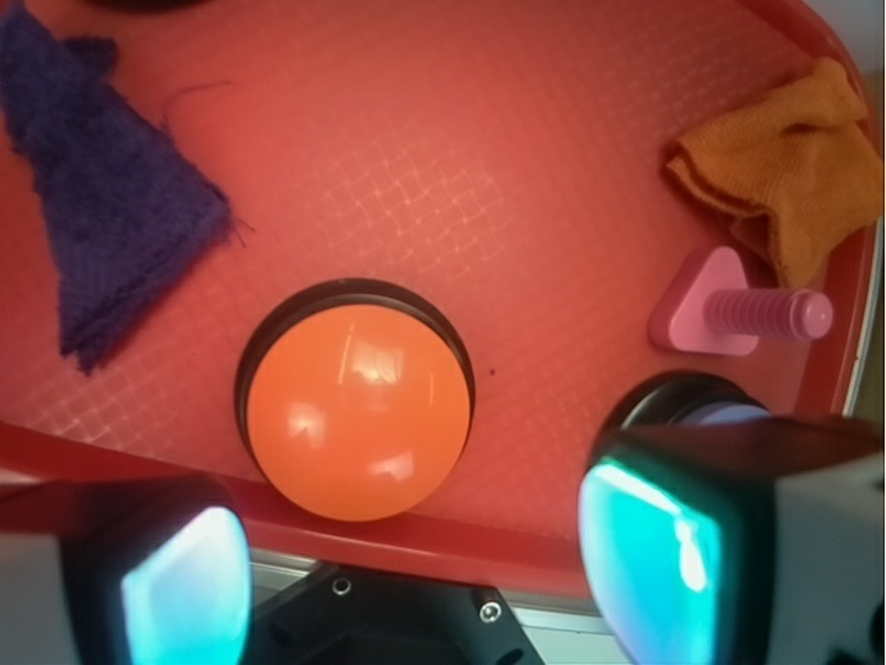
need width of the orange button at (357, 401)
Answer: 6.8 cm
